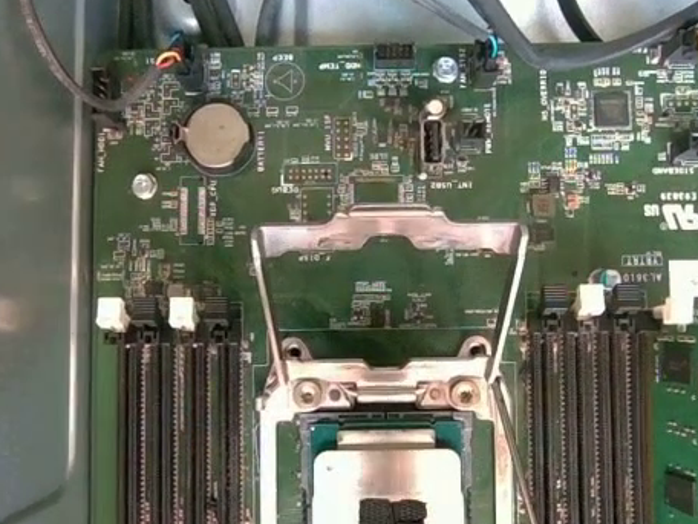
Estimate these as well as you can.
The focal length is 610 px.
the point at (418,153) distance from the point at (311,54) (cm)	4.6
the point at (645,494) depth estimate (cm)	17.2
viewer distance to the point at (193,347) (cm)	18.0
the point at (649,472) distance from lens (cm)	17.3
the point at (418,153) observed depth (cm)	19.0
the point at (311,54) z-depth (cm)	19.5
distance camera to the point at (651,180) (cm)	18.7
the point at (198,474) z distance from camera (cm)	17.8
